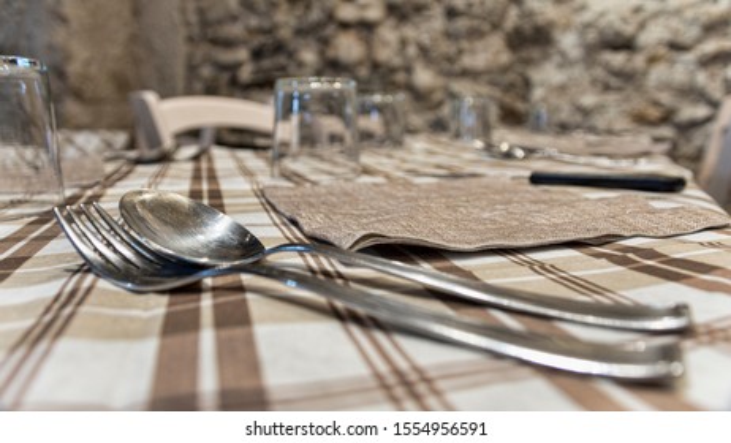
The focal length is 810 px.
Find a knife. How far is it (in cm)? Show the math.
Pixel: (611, 181)
Opposite edges: (530, 177), (684, 184)
Apparent span = √((684 - 530)² + (184 - 177)²) = 154 px
Actual span ≈ 8.6 cm
Distance = focal length · actual span / apparent span = 810 · 8.6 / 154 = 45.2 cm
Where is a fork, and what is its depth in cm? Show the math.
Pixel: (405, 317)
Opposite edges: (64, 231), (681, 374)
Apparent span = √((681 - 64)² + (374 - 231)²) = 633 px
Actual span ≈ 18.4 cm
Distance = focal length · actual span / apparent span = 810 · 18.4 / 633 = 23.5 cm
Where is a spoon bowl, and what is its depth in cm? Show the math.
Pixel: (189, 230)
Opposite edges: (121, 204), (263, 257)
Apparent span = √((263 - 121)² + (257 - 204)²) = 152 px
Actual span ≈ 5.9 cm
Distance = focal length · actual span / apparent span = 810 · 5.9 / 152 = 31.4 cm
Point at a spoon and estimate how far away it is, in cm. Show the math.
Pixel: (242, 247)
Opposite edges: (124, 214), (684, 328)
Apparent span = √((684 - 124)² + (328 - 214)²) = 571 px
Actual span ≈ 21.6 cm
Distance = focal length · actual span / apparent span = 810 · 21.6 / 571 = 30.6 cm
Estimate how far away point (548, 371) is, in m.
0.22
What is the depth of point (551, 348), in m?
0.22
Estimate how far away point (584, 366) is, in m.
0.22
